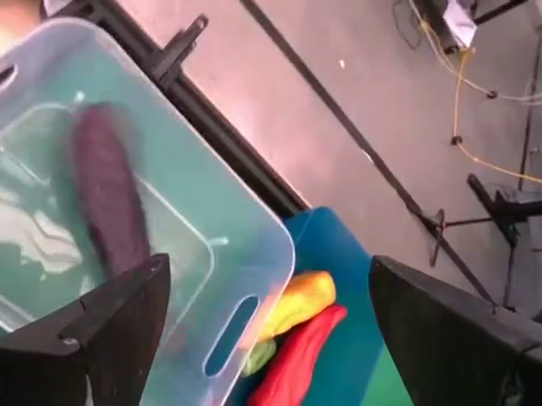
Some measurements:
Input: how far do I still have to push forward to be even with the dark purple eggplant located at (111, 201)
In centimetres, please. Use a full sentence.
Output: The approach depth from the fingertips to the dark purple eggplant located at (111, 201) is about 14.3 centimetres.
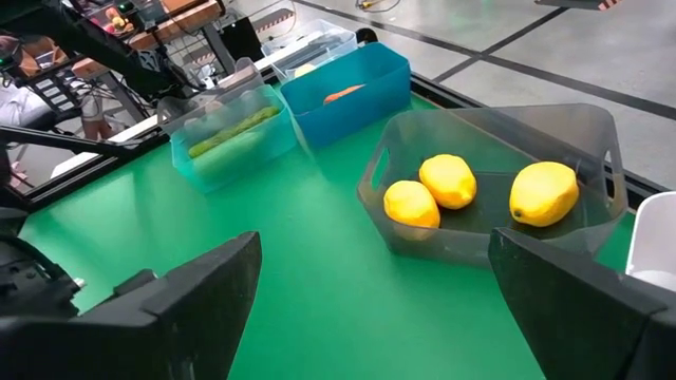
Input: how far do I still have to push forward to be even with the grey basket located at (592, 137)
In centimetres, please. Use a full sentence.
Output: The approach depth from the fingertips to the grey basket located at (592, 137) is about 20.3 centimetres.
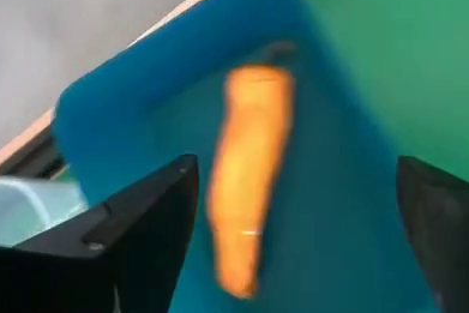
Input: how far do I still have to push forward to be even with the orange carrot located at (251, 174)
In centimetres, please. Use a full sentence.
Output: The approach depth from the fingertips to the orange carrot located at (251, 174) is about 8.5 centimetres.
